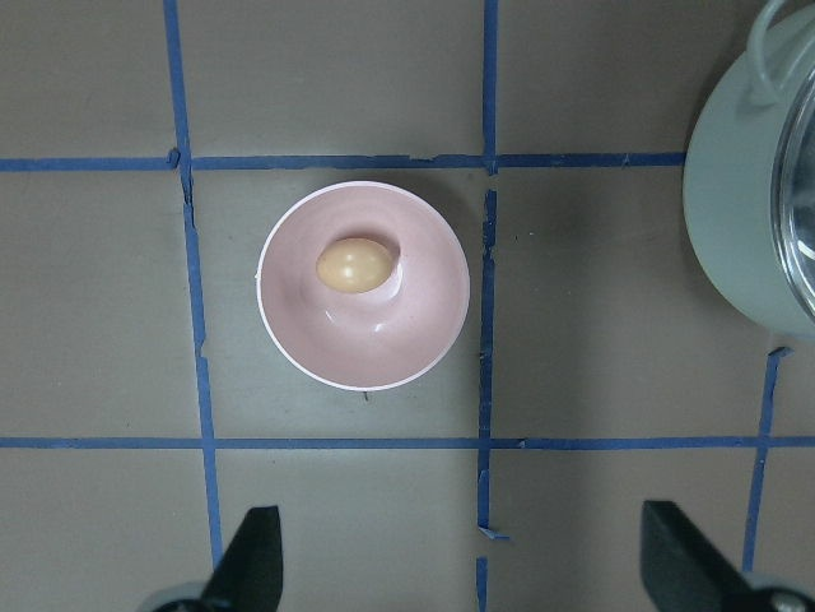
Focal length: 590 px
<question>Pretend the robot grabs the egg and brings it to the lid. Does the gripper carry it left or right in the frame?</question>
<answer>Right</answer>
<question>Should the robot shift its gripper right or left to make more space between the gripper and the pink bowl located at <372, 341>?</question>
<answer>Right</answer>
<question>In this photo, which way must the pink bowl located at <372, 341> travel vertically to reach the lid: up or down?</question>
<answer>Up</answer>
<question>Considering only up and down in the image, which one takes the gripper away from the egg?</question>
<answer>Down</answer>
